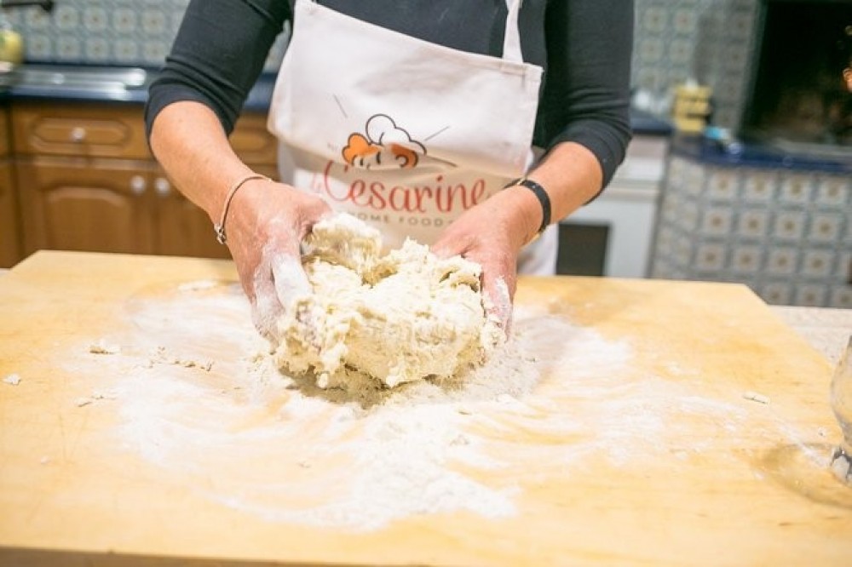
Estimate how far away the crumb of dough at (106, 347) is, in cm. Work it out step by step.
Endpoints: (88, 346), (120, 349)
Actual span ~ 3.8 cm
Span in pixels = sqrt((120 - 88)**2 + (349 - 346)**2) = 32 px
Focal length ~ 730 px
Distance = focal length * actual span / span in pixels = 730 * 3.8 / 32 = 86.7 cm
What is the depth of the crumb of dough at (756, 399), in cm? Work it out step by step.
Endpoints: (743, 394), (770, 402)
Actual span ~ 3.2 cm
Span in pixels = sqrt((770 - 743)**2 + (402 - 394)**2) = 28 px
Distance = focal length * actual span / span in pixels = 730 * 3.2 / 28 = 83.4 cm
